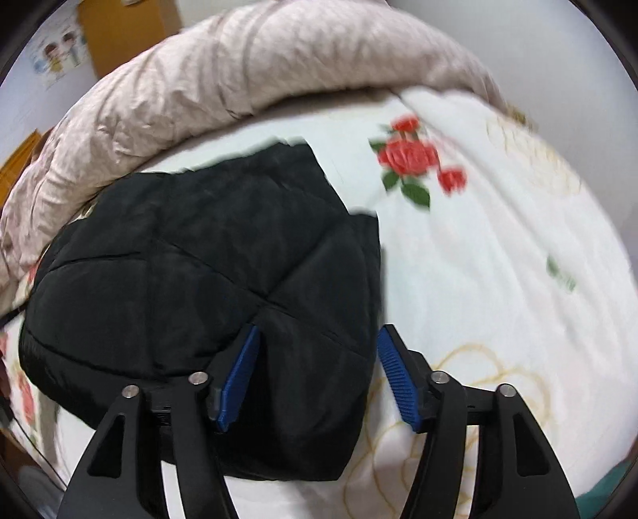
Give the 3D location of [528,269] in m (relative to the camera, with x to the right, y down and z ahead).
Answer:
(0.210, 0.002, 0.177)

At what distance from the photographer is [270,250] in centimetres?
13.8

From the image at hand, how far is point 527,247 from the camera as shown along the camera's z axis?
18.7 centimetres

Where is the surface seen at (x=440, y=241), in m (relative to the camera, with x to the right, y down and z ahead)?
(0.120, -0.026, 0.218)

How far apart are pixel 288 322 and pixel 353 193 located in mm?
195

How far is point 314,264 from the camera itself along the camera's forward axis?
5.46 inches

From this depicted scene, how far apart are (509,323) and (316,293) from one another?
175 mm

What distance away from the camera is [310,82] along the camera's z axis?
1.190ft

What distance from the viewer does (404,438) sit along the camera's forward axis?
5.59 inches

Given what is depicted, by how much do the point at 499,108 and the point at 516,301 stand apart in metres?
0.508

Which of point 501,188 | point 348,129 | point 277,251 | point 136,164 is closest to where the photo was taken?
point 277,251

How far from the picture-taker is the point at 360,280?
0.463 feet

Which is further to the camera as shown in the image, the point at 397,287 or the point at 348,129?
the point at 348,129

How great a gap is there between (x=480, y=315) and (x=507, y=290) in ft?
0.136

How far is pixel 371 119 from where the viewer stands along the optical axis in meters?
0.354

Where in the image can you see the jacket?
[207,272]

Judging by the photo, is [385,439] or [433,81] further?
[433,81]

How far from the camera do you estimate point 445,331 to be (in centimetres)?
17.7
